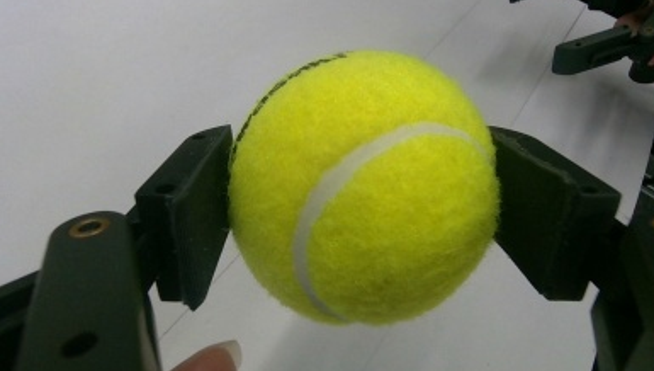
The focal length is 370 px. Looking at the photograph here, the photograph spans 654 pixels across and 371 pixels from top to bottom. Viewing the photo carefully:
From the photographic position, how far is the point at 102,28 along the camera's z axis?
0.914 feet

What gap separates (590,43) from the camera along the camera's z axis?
22.9cm

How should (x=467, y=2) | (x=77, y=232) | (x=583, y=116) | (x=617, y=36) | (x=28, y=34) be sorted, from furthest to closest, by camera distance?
(x=467, y=2)
(x=583, y=116)
(x=28, y=34)
(x=617, y=36)
(x=77, y=232)

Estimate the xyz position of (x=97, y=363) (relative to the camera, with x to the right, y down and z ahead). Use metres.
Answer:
(-0.030, 0.023, 0.048)

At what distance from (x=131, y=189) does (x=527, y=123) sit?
0.304m

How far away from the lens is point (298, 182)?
3.05 inches

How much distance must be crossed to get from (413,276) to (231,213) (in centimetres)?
4.7

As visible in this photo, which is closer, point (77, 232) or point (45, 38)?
point (77, 232)

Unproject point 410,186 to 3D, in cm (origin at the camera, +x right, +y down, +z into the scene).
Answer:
(1.7, 0.0, 7.5)

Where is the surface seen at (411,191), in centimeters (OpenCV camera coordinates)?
(1.7, 0.1, 7.5)

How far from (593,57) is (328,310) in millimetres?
255

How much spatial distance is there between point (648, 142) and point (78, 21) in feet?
1.584

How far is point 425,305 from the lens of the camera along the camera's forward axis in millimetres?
85

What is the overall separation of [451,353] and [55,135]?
270mm

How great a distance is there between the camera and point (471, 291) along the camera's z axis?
0.741 ft

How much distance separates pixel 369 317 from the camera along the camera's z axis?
85 mm

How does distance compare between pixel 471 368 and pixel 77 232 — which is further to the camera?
pixel 471 368

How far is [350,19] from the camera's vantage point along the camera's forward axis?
334mm

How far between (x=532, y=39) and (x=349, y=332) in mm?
344

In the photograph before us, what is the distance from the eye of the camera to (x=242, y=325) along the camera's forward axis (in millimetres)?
194

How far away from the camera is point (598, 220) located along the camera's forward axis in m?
0.074

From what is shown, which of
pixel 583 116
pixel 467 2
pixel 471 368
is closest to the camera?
pixel 471 368

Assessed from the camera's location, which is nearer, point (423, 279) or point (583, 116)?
point (423, 279)
